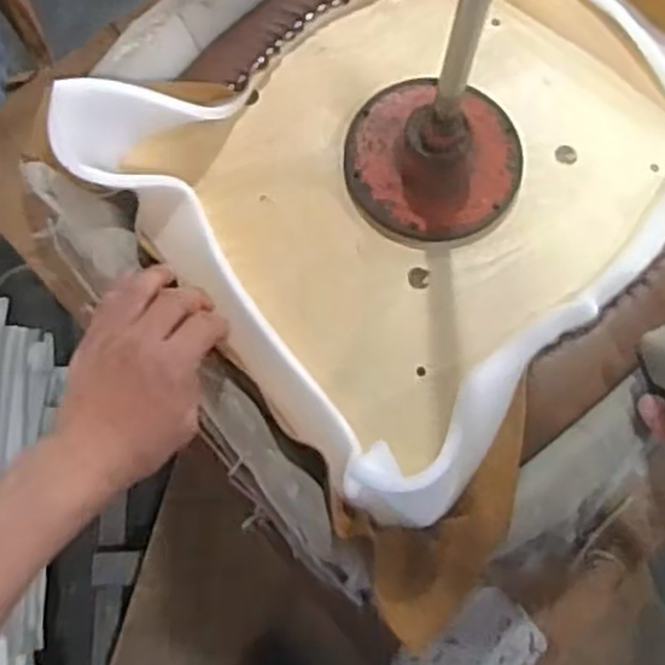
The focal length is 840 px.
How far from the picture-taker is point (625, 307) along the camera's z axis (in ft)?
2.166

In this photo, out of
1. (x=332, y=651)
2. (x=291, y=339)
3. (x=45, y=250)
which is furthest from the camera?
(x=332, y=651)

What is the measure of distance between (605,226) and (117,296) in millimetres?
391

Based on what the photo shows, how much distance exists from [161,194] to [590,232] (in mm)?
350

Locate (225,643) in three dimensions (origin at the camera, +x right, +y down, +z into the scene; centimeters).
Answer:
(-16.5, 47.6, 135.6)

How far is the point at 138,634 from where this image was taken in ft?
4.531

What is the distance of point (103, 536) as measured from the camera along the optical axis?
1.579m

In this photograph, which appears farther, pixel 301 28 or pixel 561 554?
pixel 301 28

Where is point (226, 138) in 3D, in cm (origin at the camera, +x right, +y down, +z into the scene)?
(-9.1, -16.7, 71.0)

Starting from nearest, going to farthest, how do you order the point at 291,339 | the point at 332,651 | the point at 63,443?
the point at 63,443 < the point at 291,339 < the point at 332,651

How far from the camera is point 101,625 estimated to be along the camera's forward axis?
1.547 metres

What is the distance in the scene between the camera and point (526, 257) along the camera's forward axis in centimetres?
68.1

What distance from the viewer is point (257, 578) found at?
4.484 feet

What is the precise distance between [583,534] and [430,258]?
9.59 inches

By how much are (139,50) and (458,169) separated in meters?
0.291

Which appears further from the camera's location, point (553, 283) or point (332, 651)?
point (332, 651)

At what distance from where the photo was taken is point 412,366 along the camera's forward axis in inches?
25.84

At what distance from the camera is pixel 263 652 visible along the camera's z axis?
1336 mm

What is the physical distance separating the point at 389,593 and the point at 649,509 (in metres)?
0.235

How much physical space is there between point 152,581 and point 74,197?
885 millimetres

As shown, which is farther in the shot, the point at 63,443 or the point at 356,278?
the point at 356,278

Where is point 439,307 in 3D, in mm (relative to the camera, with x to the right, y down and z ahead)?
(86, -22, 669)

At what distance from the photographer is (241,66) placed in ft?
2.416
